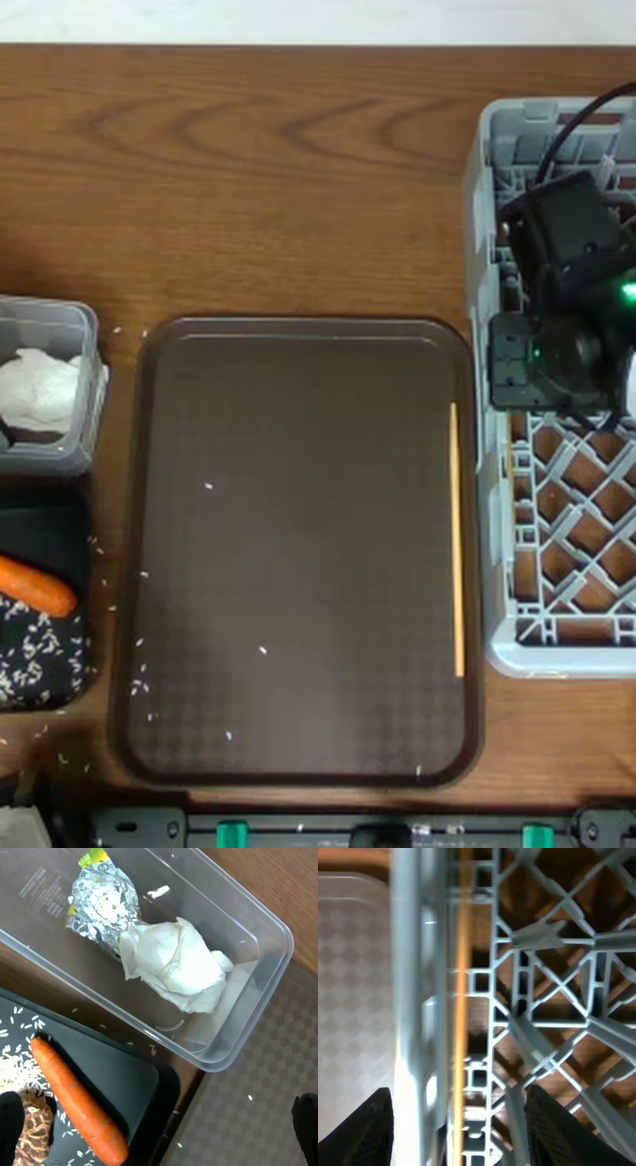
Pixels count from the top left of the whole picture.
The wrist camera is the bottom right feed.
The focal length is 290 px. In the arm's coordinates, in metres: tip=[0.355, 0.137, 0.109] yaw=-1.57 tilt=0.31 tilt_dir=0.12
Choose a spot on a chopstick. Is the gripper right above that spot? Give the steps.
Chopstick: pixel (462, 980)
Going straight down, the gripper lands at: (466, 1037)
Offset right in the picture ≈ -0.003 m
Offset up in the picture ≈ 0.039 m
Picture right, in the arm's axes = (cos(yaw), sin(yaw)) = (cos(-1.57), sin(-1.57)) = (0.001, -1.000)
Picture up, in the arm's axes = (-sin(yaw), cos(yaw)) = (1.000, 0.001)
Move = offset right × picture right + offset up × picture up = -0.003 × (0.001, -1.000) + 0.039 × (1.000, 0.001) = (0.039, 0.003) m
New position = tip + move = (0.355, 0.137) + (0.039, 0.003) = (0.394, 0.140) m
Distance to move = √(0.039² + 0.003²) = 0.039 m
Lined up (within 0.02 m)? 0.039 ≥ 0.02, so no
